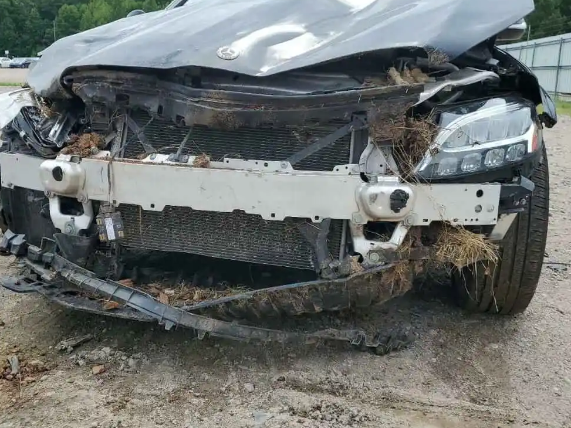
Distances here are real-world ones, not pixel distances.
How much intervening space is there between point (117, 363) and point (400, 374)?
3.79 ft

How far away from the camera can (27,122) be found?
267 cm

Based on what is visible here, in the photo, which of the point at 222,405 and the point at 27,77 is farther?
the point at 27,77

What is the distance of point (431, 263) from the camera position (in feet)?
7.55

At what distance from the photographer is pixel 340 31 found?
2.49 metres

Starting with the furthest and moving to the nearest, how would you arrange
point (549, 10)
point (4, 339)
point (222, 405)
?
point (549, 10) > point (4, 339) > point (222, 405)

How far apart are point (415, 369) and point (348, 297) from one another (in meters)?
0.46

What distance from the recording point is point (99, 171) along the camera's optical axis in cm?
236

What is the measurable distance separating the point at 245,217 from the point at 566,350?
1543 mm

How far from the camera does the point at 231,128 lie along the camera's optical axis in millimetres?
2306

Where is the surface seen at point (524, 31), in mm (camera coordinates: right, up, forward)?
(1169, 895, 2904)

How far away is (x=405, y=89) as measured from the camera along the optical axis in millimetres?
2163

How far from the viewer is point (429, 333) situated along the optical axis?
276 centimetres

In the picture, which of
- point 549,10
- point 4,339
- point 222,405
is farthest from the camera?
point 549,10

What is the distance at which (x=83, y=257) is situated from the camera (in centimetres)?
256

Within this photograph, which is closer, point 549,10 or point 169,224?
point 169,224

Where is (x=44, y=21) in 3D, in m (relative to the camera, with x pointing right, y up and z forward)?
(-32.03, 25.66, 78.60)

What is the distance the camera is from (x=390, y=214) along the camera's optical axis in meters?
2.15

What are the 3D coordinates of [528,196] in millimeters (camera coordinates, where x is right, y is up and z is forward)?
(913, 65, 2230)

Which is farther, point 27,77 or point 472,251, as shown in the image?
point 27,77

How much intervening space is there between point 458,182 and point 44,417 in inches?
66.9

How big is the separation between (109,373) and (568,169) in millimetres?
6057

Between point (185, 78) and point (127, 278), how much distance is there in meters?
0.93
